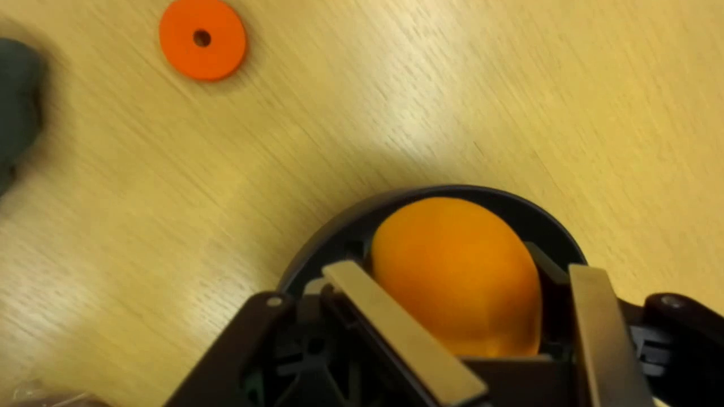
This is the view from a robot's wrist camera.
Point 386,367 and point 598,37: distance in inches? Roughly is fine. Just the number. -> 10
Give a pixel on an orange fruit, and its distance along the optical axis in inches. Not visible? Then just say 'missing'. -> 452,265, 5 inches
Tell me how far it is between point 274,343 and point 306,47. I need it in inches. Roughly is fine. Just the number. -> 6
